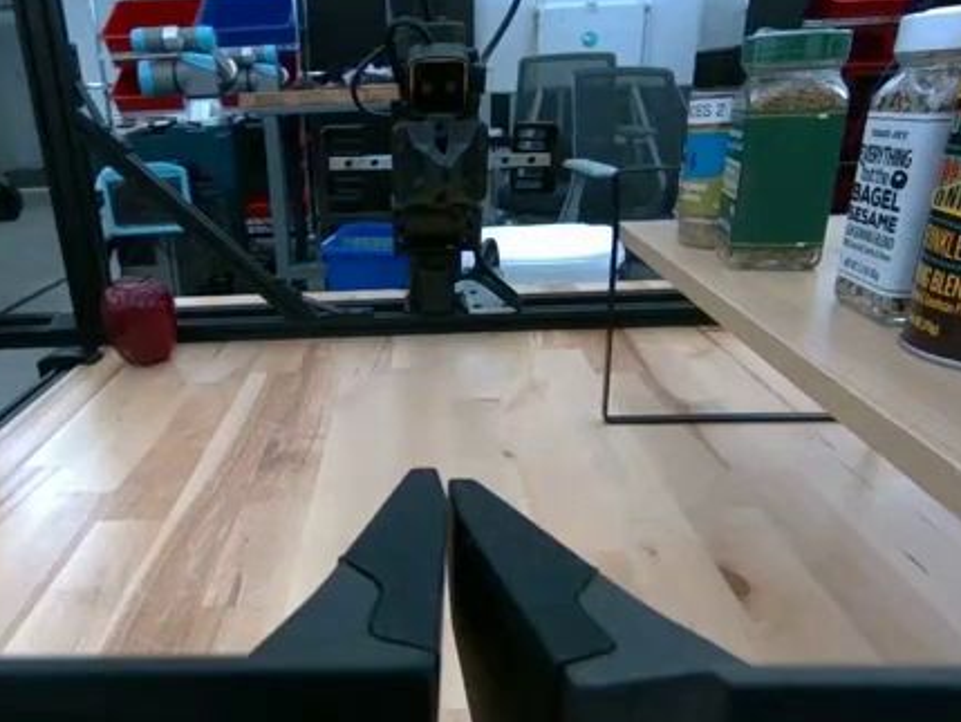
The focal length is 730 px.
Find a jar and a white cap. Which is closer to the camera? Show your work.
Jar: at (789, 106), depth ≈ 32.9 cm
White cap: at (939, 30), depth ≈ 24.3 cm
Depths: 24.3 < 32.9
Closer to the camera: white cap
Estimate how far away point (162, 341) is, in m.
0.713
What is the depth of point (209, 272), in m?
2.801
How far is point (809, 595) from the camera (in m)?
0.356
